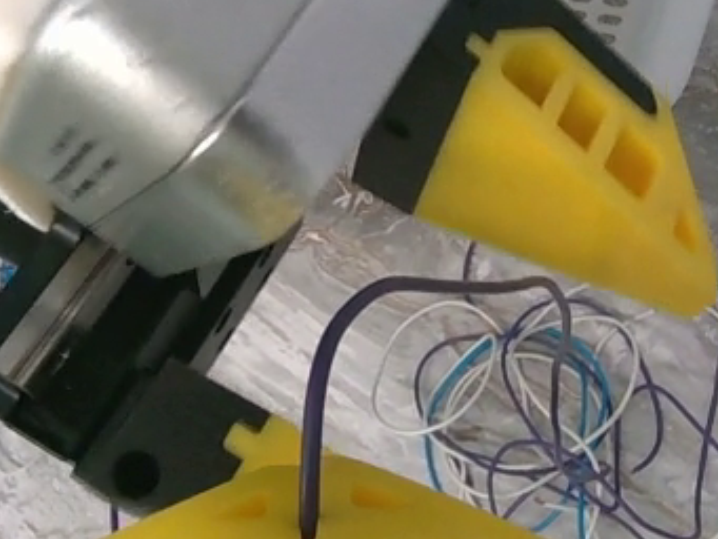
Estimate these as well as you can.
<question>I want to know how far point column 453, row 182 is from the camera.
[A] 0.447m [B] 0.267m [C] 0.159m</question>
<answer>[C]</answer>
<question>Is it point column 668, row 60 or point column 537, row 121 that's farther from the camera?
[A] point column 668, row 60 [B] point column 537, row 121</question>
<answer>[A]</answer>
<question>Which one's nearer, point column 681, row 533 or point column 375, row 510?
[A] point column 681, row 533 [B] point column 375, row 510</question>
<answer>[B]</answer>
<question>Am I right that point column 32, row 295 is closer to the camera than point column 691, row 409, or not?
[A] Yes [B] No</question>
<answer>[A]</answer>
